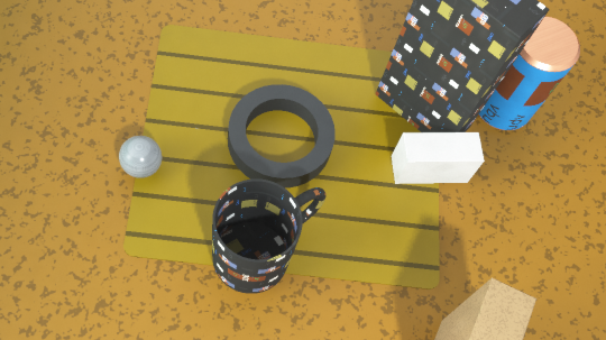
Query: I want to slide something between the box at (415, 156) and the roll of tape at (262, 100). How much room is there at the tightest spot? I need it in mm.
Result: 65
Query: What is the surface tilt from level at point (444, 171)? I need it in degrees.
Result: 90
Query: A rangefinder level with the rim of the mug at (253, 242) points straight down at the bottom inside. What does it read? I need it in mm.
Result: 92
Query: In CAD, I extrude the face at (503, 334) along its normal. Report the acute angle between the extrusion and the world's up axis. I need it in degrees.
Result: 0
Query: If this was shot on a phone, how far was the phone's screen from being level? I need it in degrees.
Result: 28
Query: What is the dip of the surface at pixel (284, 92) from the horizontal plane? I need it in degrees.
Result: 1
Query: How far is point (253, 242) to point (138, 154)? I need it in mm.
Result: 142
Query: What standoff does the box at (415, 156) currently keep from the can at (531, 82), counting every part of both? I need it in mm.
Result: 51
